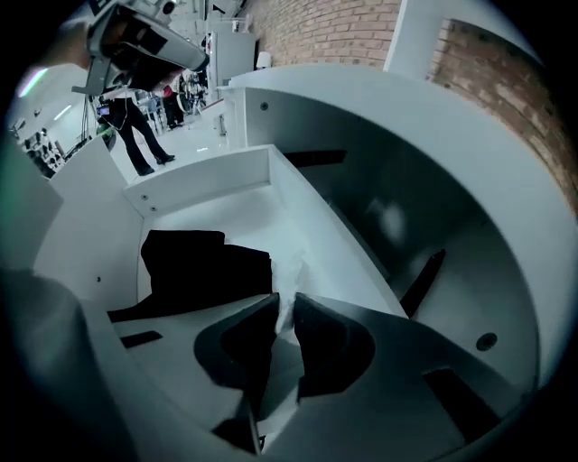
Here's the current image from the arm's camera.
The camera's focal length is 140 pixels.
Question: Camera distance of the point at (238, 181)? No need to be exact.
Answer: That's 239 millimeters.

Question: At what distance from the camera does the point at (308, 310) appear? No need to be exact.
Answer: That's 86 millimeters.

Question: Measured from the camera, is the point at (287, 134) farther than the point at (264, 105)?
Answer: yes

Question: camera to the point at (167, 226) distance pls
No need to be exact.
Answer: Roughly 192 millimeters.

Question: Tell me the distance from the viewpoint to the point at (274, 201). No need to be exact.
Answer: The camera is 236 millimeters from the point at (274, 201).

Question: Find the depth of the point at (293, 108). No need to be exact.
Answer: The depth is 181 millimeters.

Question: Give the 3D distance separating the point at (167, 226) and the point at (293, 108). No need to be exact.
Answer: ~289 millimeters

